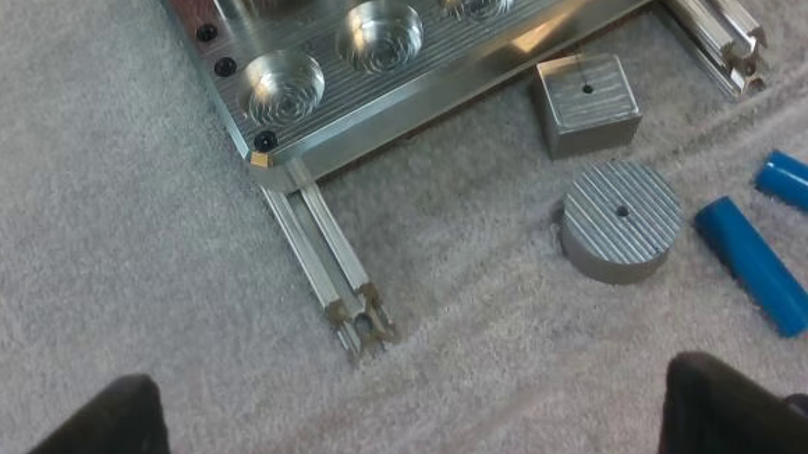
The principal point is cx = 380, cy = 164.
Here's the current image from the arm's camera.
Prompt: Estimate the camera-relative 3D coordinates of the blue cylinder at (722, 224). Units: centimetres. Axes: x right, y up, z backward.
Response: (15.2, -2.7, -37.9)

